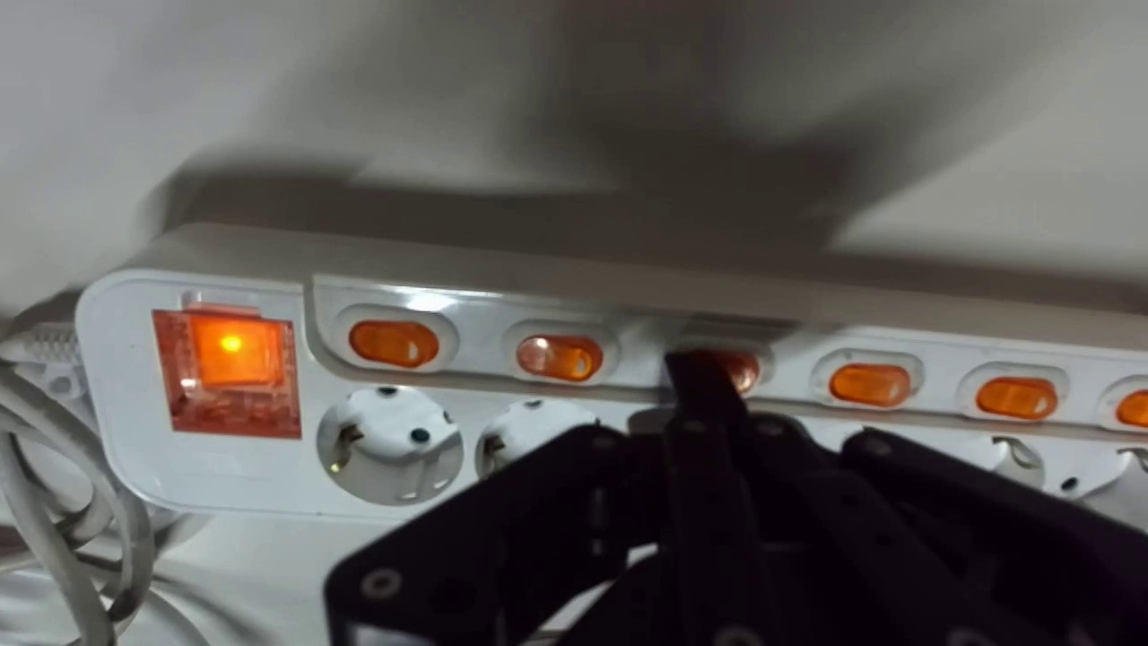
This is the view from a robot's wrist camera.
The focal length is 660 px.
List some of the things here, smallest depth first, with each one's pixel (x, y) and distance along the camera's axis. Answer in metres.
white power strip: [409, 368], 0.172 m
gray power cable: [52, 426], 0.191 m

